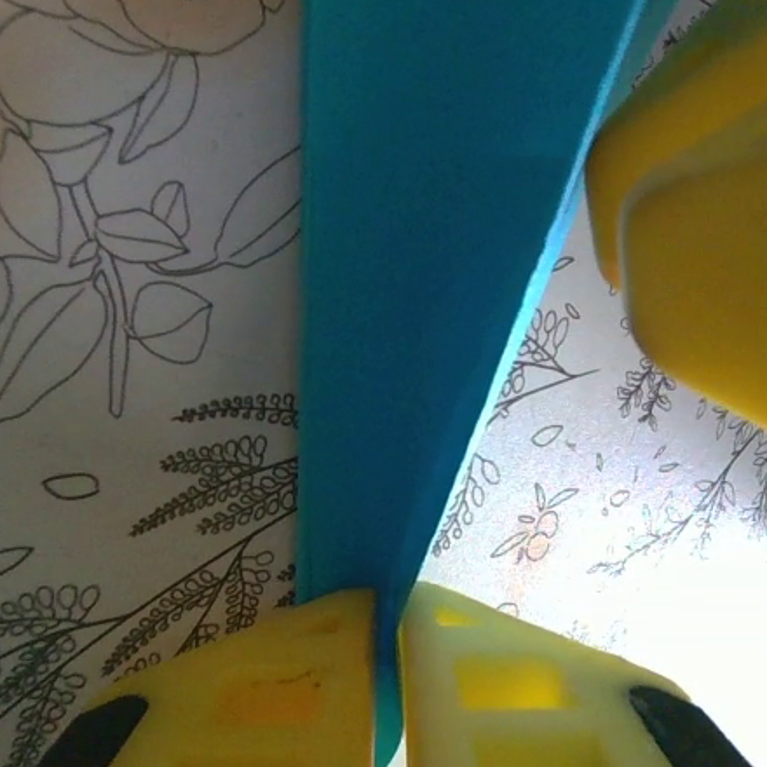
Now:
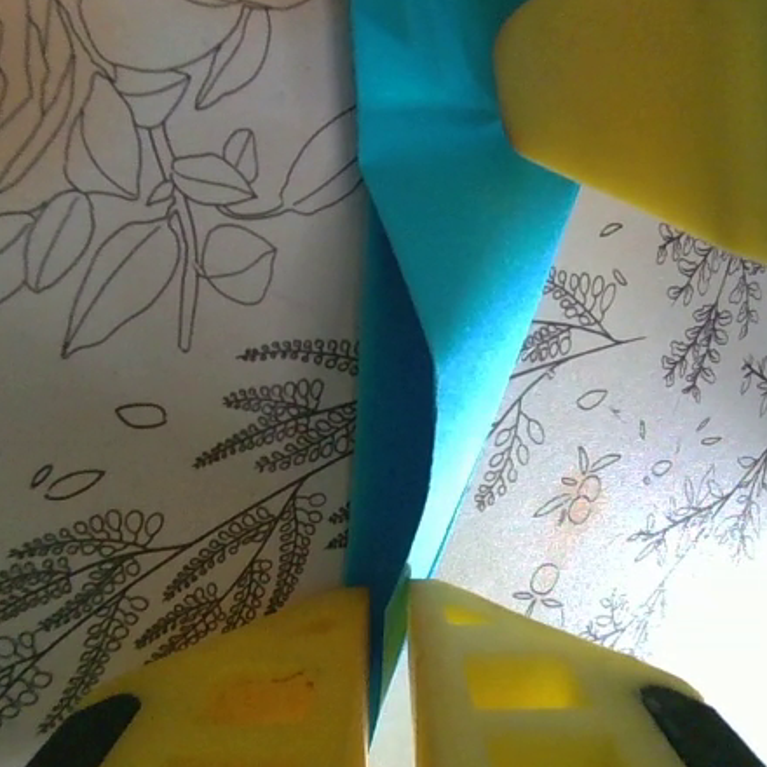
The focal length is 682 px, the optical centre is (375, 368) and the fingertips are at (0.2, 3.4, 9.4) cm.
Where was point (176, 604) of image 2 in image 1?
[117, 677]
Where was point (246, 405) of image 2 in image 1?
[185, 467]
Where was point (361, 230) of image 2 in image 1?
[302, 279]
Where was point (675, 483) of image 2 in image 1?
[633, 512]
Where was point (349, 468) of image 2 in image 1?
[295, 524]
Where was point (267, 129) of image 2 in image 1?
[198, 181]
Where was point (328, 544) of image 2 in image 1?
[278, 603]
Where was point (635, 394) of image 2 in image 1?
[591, 427]
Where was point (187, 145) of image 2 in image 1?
[111, 201]
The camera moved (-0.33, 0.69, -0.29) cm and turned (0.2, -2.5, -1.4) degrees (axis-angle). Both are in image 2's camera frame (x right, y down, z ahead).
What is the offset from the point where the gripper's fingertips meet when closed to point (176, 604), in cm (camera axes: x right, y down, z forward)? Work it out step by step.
In image 1: (117, 677)
Lens distortion: small
With the camera's turn undone = (117, 677) rotated by (-0.2, 2.5, 1.4) degrees = (143, 669)
Shift in y = 669 - 604 = 65 px
Pixels from centre = 669 - 368 = 301 px
Depth = (focal length * move down - pixels from centre * move ahead) / shift = (682 * 0.69 - 301 * (-0.29)) / 65 = (470.58 - (-87.29)) / 65 = 557.87 / 65 = 8.6 cm
Right of the camera = (x - centre x) * depth / focal length = (176 - 375) * 8.6 / 682 = -2.5 cm
Down from the camera = (y - centre y) * depth / focal length = (604 - 368) * 8.6 / 682 = 3.0 cm
Offset = (right, down, depth) - fingertips = (-2.5, 3.0, 8.6) - (0.2, 3.4, 9.4) = (-2.7, -0.4, -0.8) cm
Between the fingers? maybe
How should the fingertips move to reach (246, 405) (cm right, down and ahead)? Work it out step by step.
In image 1: (185, 467)
Lens distortion: small
With the camera's turn undone = (185, 467) rotated by (-0.2, 2.5, 1.4) degrees = (214, 464)
Shift in y = 464 - 405 = 59 px
Pixels from centre = 464 - 368 = 96 px
Depth = (focal length * move down - pixels from centre * move ahead) / shift = (682 * 0.69 - 96 * (-0.29)) / 59 = (470.58 - (-27.84)) / 59 = 498.42 / 59 = 8.4 cm
Right of the camera = (x - centre x) * depth / focal length = (246 - 375) * 8.4 / 682 = -1.6 cm
Down from the camera = (y - centre y) * depth / focal length = (405 - 368) * 8.4 / 682 = 0.5 cm
Offset = (right, down, depth) - fingertips = (-1.6, 0.5, 8.4) - (0.2, 3.4, 9.4) = (-1.8, -2.9, -1.0) cm
Between the fingers? no
